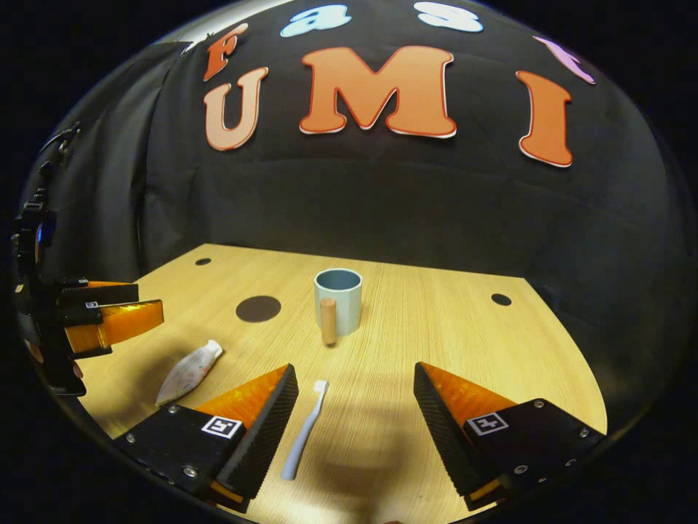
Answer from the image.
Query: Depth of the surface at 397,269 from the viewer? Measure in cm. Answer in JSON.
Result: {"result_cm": 56.3}
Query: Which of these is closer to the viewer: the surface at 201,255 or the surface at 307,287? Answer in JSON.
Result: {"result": "surface at 307,287"}
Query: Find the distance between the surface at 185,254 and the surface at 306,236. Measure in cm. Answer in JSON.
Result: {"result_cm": 43.5}
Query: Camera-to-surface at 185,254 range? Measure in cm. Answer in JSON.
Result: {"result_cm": 63.5}
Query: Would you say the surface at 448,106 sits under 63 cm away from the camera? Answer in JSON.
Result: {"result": true}
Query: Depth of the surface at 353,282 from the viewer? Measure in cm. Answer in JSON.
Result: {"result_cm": 36.5}
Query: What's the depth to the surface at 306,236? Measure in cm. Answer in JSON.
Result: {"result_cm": 61.5}
